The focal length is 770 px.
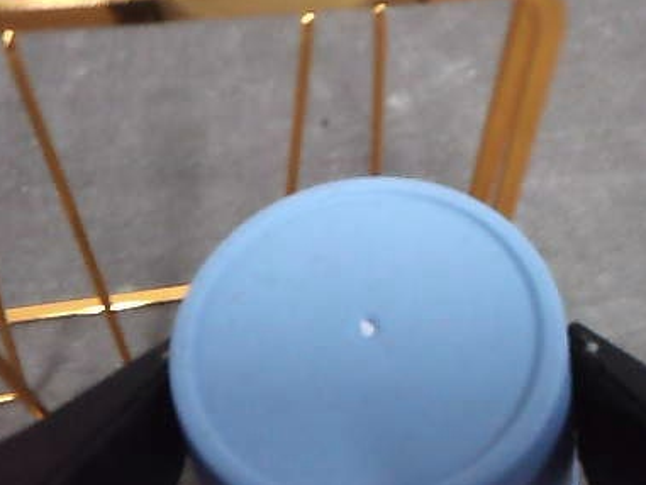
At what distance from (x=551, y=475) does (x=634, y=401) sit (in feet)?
0.05

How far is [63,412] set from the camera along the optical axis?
0.340ft

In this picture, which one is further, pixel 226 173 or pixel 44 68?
pixel 44 68

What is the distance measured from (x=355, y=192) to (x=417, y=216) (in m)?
0.01

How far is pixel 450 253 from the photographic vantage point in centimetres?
10.9

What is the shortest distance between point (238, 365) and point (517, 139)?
93 millimetres

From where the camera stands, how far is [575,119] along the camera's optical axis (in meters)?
0.37

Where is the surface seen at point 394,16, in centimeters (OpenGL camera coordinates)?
(4.0, 12.7, -42.2)

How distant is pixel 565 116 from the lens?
37.0 centimetres

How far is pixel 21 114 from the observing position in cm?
36.7

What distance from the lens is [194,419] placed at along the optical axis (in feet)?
0.33

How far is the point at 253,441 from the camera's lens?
96 millimetres

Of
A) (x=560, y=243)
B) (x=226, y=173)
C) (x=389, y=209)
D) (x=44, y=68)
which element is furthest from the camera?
(x=44, y=68)

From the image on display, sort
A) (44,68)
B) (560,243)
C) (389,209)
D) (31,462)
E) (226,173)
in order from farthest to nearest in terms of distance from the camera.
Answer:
1. (44,68)
2. (226,173)
3. (560,243)
4. (389,209)
5. (31,462)

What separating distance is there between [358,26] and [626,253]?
192 millimetres

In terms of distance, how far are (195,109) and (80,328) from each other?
125 millimetres

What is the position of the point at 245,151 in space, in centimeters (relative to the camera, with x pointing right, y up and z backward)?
(-3.5, 4.2, -35.2)

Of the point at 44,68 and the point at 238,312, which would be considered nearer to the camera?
the point at 238,312

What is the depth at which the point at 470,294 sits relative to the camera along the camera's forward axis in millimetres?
104

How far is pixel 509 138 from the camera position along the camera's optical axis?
0.17 meters

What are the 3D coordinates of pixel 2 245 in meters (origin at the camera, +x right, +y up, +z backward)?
(-0.126, -0.001, -0.317)

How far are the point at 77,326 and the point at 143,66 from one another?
153 mm

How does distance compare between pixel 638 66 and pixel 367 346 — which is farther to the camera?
pixel 638 66
